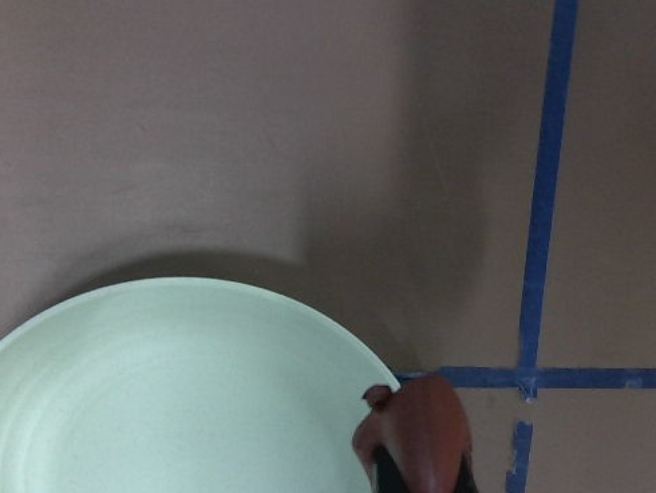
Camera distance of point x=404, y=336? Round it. ~27 cm
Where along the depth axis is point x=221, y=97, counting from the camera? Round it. ~25 cm
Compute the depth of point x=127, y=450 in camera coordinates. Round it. ~27 cm
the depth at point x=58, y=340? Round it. ~24 cm
